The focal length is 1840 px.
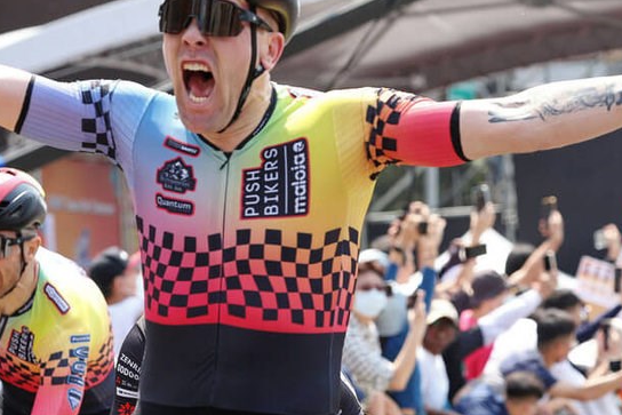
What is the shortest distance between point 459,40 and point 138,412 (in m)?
17.2

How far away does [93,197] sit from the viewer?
19644 millimetres

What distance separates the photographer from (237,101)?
4479 millimetres

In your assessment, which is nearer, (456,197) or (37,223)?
(37,223)

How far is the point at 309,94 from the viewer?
4.77 m

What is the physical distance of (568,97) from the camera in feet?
14.6

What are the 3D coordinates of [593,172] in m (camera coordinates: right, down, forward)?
(3.56, -0.45, 23.27)

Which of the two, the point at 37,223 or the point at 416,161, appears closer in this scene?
the point at 416,161

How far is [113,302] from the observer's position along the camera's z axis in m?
10.1

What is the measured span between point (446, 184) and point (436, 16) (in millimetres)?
18565

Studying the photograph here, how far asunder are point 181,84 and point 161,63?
14.1 m

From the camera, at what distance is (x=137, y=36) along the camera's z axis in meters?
18.0

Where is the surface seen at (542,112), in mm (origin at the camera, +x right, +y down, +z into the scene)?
(555, -227, 4429)

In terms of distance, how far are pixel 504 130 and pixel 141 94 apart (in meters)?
0.96

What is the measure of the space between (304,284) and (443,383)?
6990 millimetres

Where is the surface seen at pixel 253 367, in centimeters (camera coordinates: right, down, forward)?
(-14, 39, 448)

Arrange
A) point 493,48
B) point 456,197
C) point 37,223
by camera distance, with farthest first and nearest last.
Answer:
point 456,197 > point 493,48 > point 37,223

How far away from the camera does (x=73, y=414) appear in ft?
20.9

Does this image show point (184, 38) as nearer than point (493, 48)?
Yes

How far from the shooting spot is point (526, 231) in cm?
2219

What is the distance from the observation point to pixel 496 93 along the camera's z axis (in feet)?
85.1

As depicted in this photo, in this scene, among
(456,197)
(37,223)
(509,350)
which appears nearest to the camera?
(37,223)

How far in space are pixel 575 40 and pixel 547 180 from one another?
2.25 meters
